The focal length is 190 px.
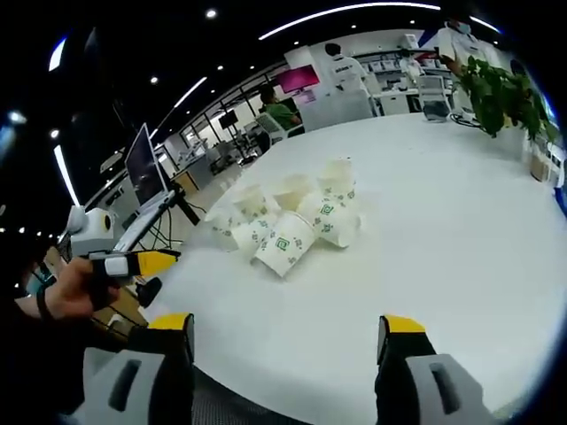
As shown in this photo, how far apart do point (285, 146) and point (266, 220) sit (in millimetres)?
786

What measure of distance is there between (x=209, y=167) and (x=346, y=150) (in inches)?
189.70

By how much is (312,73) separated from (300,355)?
3.133 metres

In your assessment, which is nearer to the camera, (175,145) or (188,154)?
(188,154)

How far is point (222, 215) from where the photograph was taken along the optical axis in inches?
14.45

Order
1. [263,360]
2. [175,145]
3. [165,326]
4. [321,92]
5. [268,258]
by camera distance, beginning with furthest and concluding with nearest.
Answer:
[175,145] → [321,92] → [268,258] → [263,360] → [165,326]

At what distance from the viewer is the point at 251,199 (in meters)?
0.365

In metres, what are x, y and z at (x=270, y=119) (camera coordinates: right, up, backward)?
(-0.164, 1.230, -1.886)

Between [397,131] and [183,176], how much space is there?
473.9 cm

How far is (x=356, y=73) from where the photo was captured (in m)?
1.516

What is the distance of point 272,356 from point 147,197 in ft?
2.181

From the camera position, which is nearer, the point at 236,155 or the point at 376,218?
the point at 376,218

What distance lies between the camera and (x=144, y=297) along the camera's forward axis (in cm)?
37.5

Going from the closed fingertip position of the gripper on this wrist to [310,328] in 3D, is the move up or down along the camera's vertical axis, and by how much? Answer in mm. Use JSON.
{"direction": "down", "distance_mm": 65}

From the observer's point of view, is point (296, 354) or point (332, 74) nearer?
point (296, 354)

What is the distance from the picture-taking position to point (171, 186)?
592mm

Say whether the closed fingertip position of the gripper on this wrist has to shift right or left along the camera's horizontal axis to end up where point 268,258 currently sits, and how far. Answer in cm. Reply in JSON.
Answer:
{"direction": "left", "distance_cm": 3.3}

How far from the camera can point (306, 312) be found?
0.216 metres

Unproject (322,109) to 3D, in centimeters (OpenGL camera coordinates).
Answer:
(22.7, 70.7, -94.3)

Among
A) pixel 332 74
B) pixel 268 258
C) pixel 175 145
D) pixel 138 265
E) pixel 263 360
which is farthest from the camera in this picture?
pixel 175 145

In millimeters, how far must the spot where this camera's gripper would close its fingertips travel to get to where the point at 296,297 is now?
121

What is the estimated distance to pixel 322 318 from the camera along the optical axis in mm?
201

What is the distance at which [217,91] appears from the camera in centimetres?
390.7

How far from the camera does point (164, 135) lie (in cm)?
440.0

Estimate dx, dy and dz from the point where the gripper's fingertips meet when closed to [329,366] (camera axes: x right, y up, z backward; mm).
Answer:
(35, -90, -24)

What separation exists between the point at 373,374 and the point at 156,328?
0.614 ft

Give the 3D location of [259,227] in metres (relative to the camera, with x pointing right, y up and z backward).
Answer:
(-0.043, -0.002, -0.311)
